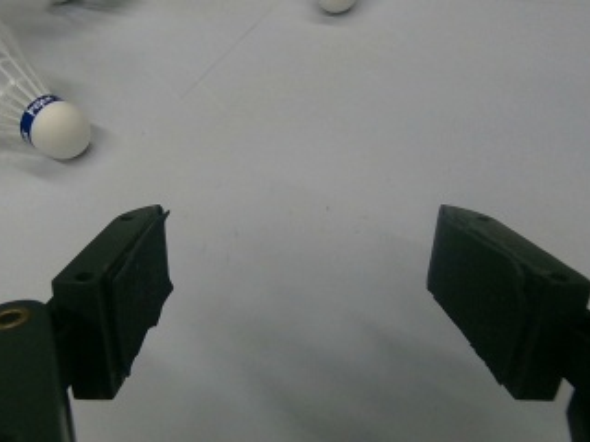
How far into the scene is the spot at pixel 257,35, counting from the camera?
about 23.2 centimetres

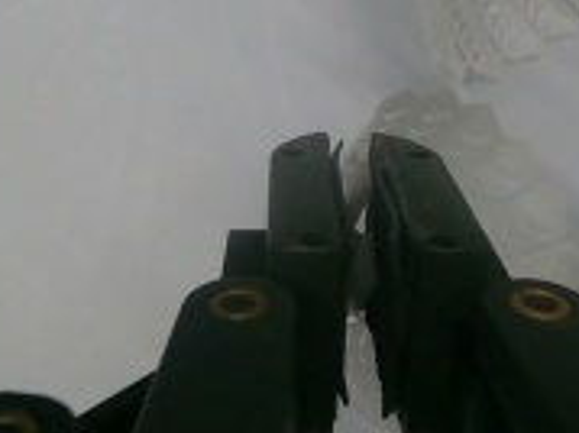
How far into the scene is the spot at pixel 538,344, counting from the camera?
about 6.6 centimetres

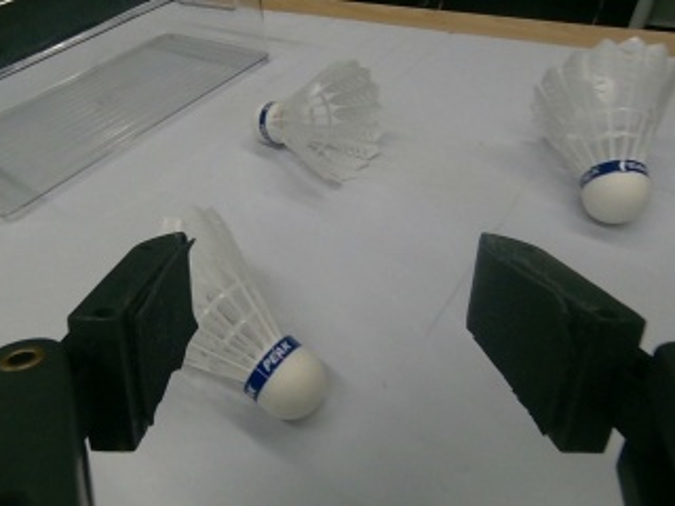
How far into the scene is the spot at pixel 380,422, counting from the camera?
about 16.3 centimetres

